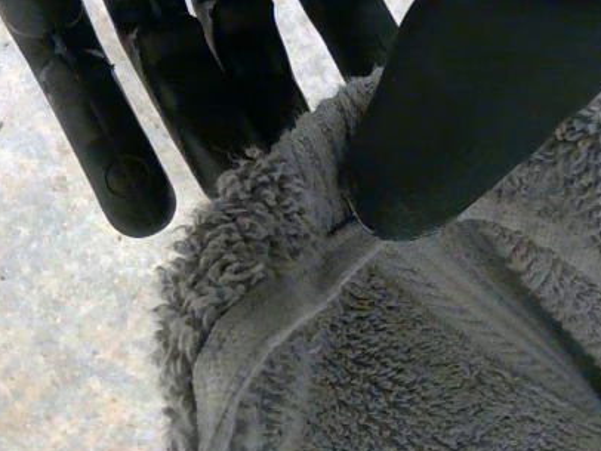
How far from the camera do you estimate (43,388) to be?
0.60 meters

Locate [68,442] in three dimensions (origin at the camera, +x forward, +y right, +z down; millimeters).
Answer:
(606, -241, 226)

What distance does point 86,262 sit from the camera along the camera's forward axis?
635 millimetres

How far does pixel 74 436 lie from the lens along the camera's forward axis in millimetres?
608

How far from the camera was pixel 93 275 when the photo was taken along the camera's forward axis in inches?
25.05

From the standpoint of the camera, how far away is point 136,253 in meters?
0.66

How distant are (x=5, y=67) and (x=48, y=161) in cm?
11.1

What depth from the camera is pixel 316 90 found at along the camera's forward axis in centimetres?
78.1

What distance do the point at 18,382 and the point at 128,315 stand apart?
125 mm

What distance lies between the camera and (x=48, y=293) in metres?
0.61

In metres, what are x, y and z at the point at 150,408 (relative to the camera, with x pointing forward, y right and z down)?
(0.645, -0.166, 0.203)

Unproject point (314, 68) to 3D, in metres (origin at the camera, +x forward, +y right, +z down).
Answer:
(0.784, 0.019, -0.213)

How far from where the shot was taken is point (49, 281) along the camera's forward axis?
0.62m

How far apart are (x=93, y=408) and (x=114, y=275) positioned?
0.14 metres

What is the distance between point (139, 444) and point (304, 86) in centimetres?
48.3

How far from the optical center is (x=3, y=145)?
2.007 feet
